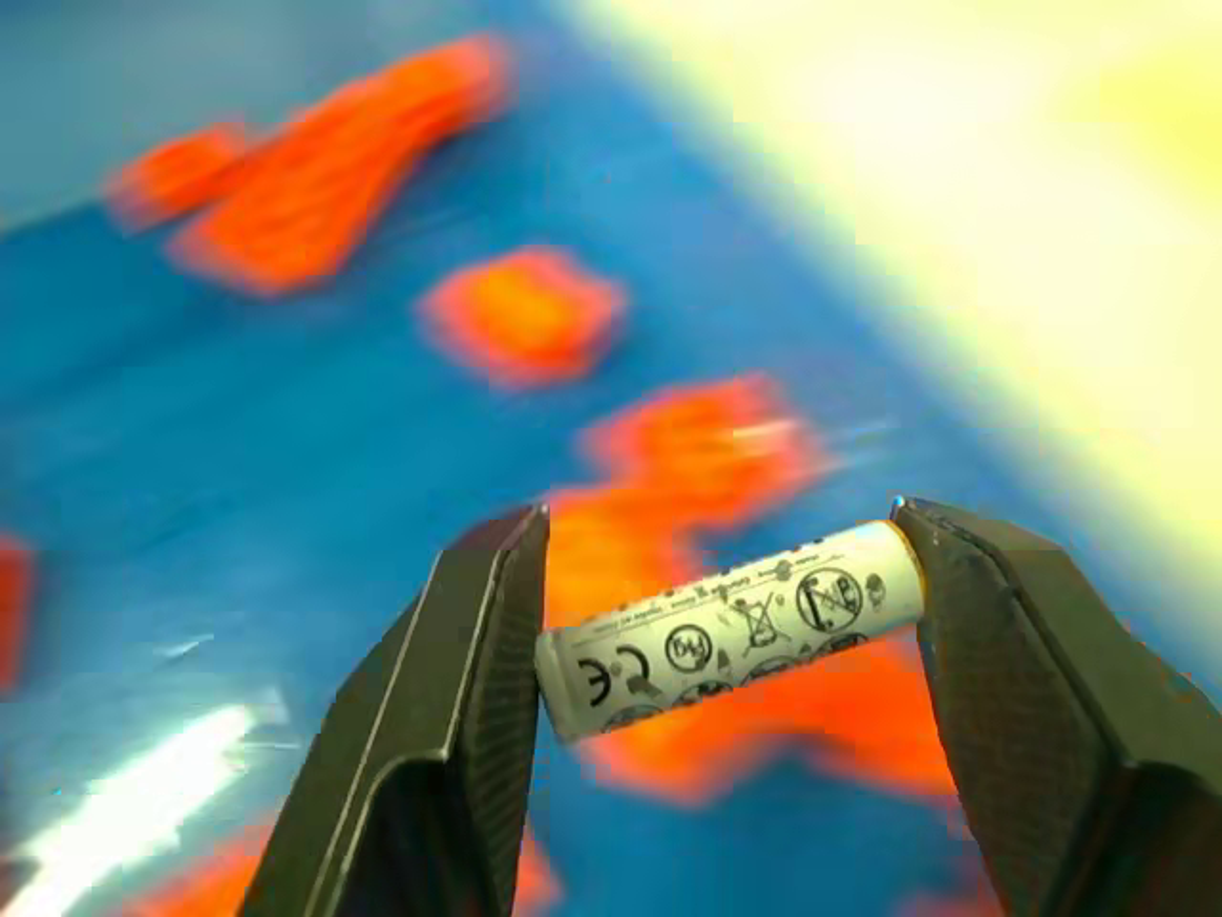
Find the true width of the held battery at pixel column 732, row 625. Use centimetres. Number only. 1.3
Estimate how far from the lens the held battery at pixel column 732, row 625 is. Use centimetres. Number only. 8.8
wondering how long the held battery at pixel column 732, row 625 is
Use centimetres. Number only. 4.7
